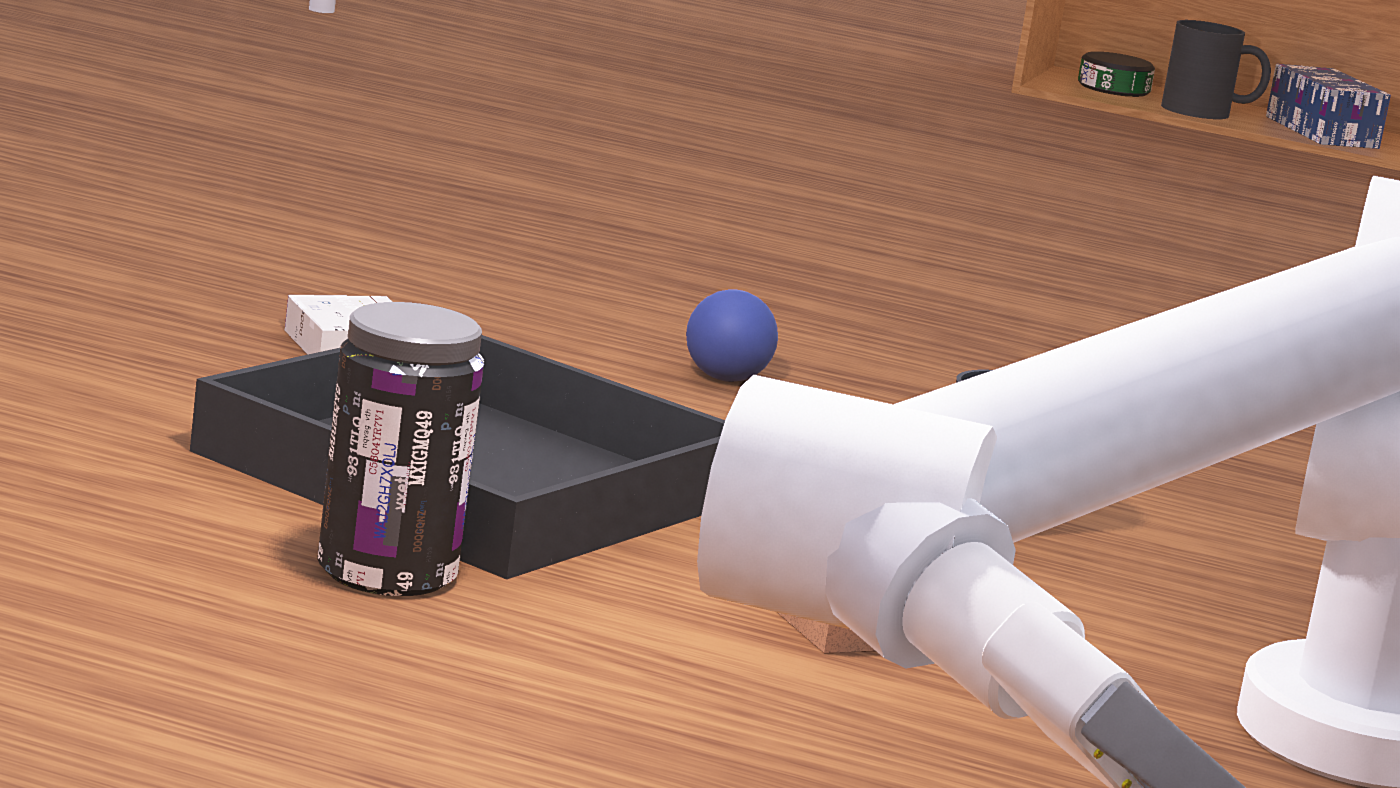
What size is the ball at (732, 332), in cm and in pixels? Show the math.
Real size ≈ 6.6 cm
Endpoints: (732, 289), (732, 381)
Size in the image = 381 - 289 = 92 px
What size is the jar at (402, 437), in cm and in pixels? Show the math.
Real size ≈ 16.5 cm
Endpoints: (385, 594), (417, 303)
Size in the image = √((417 - 385)² + (594 - 303)²) = 293 px
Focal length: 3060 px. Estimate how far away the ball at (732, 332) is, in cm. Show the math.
Distance = focal length · real size / size in the image = 3060 · 6.6 / 92 = 219.5 cm
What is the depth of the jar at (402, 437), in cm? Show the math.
Distance = focal length · real size / size in the image = 3060 · 16.5 / 293 = 172.3 cm
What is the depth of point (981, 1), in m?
4.07
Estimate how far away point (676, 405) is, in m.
1.99
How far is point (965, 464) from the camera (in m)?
1.36
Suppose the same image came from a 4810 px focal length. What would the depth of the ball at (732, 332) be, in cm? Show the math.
Distance = focal length · real size / size in the image = 4810 · 6.6 / 92 = 345.1 cm
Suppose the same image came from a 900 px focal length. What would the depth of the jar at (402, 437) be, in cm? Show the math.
Distance = focal length · real size / size in the image = 900 · 16.5 / 293 = 50.7 cm
